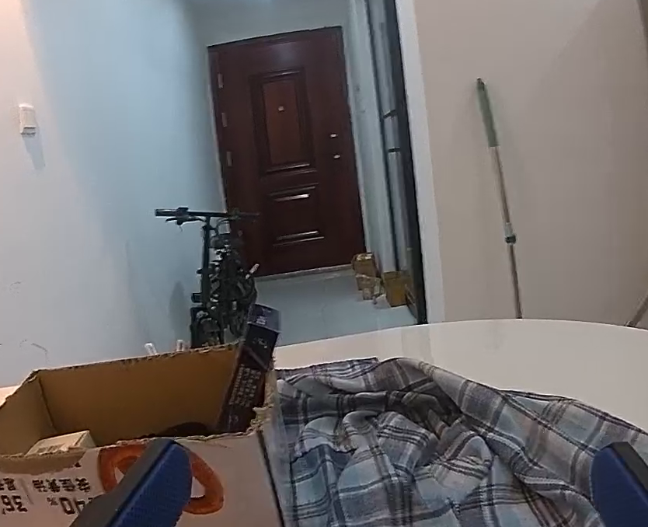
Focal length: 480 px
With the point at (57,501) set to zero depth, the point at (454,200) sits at 1.34 m.
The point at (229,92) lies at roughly 4.05 m from the camera.
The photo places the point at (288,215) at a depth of 4.27 m.
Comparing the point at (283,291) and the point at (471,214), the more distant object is the point at (283,291).
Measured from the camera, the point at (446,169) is 1.54 m away.
